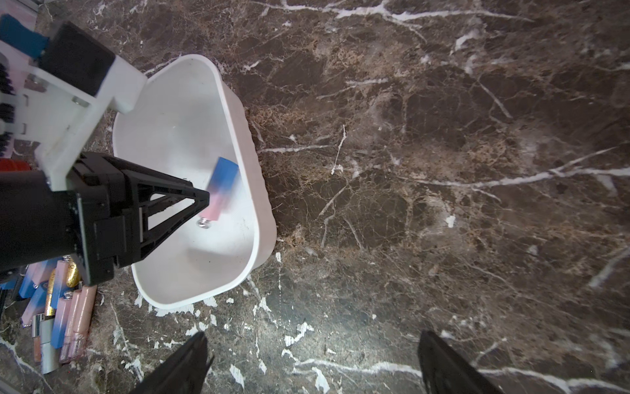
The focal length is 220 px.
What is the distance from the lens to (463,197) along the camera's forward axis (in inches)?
8.51

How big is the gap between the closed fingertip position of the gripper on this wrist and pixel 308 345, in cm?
18.6

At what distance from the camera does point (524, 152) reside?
205 mm

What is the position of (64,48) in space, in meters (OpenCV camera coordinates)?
(-0.142, -0.079, 0.126)

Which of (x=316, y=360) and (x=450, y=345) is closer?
(x=450, y=345)

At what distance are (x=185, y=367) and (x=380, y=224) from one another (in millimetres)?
201

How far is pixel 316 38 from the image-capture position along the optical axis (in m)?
0.277

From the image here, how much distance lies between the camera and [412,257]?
22.5 cm

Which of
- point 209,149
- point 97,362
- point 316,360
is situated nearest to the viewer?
point 316,360

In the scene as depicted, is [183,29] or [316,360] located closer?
[316,360]

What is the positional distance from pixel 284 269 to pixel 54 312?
41.7cm

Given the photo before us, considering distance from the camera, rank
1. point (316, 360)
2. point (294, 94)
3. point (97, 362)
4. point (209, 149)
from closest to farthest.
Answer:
point (316, 360), point (294, 94), point (209, 149), point (97, 362)

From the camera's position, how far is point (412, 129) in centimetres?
23.5

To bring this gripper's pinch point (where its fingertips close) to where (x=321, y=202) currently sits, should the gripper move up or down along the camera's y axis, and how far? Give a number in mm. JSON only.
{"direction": "up", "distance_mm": 45}

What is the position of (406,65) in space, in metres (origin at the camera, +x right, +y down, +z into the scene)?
(0.103, -0.135, 0.243)

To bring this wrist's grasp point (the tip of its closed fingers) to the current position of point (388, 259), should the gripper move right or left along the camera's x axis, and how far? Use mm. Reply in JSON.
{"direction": "right", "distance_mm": 79}

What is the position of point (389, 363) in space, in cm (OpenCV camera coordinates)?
(7.9, 15.7, 22.3)

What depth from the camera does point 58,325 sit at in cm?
34.6

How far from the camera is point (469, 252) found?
0.211m

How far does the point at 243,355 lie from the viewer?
10.66 inches

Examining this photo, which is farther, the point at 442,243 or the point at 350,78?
the point at 350,78

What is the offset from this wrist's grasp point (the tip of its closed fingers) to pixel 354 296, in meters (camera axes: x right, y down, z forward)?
(0.045, 0.049, 0.143)

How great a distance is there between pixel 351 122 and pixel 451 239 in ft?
0.506

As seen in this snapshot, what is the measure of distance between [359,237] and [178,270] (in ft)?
0.806

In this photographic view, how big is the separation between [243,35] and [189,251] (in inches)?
11.42

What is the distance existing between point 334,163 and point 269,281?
15.3 cm

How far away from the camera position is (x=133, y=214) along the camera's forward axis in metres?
0.162
